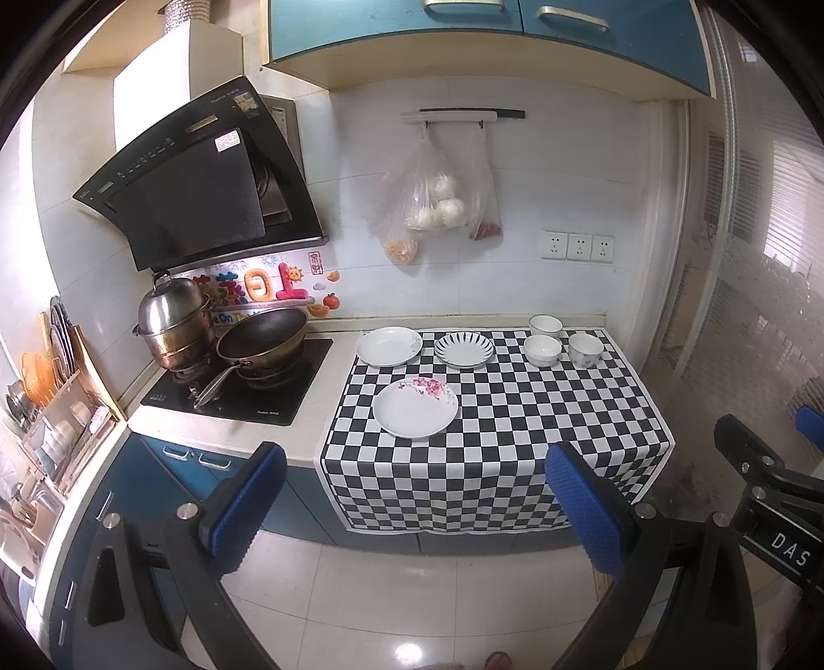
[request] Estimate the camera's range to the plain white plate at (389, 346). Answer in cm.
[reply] 100.2
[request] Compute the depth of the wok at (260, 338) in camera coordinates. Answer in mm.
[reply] 937
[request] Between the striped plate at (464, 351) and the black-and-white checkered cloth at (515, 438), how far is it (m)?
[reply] 0.347
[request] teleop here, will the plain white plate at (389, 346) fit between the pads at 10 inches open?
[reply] yes
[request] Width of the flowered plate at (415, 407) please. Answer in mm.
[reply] 201
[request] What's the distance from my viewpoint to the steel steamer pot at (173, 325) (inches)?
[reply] 30.3
